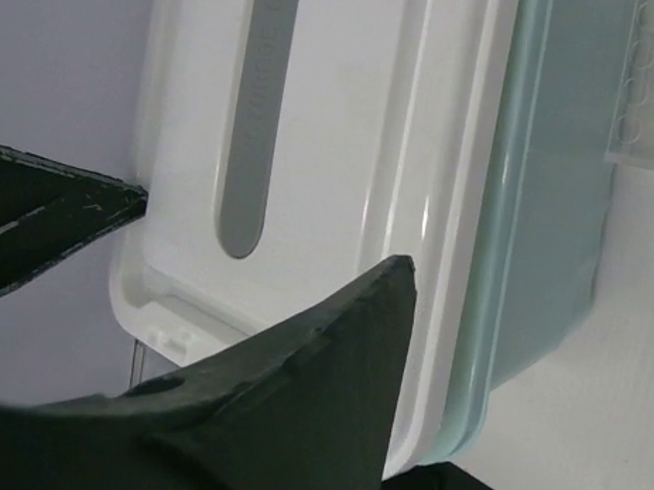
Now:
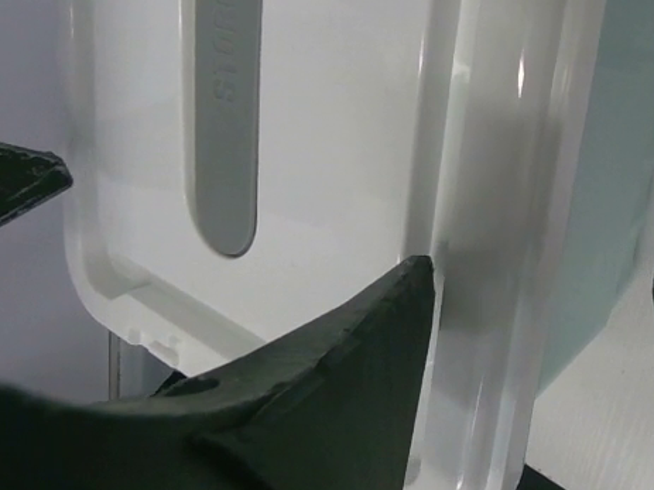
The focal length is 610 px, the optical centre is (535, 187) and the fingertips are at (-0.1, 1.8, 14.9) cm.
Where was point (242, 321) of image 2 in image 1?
[245, 314]
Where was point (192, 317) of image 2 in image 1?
[203, 316]
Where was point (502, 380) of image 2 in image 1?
[450, 364]
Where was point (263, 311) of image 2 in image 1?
[261, 306]
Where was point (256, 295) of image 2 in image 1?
[256, 292]
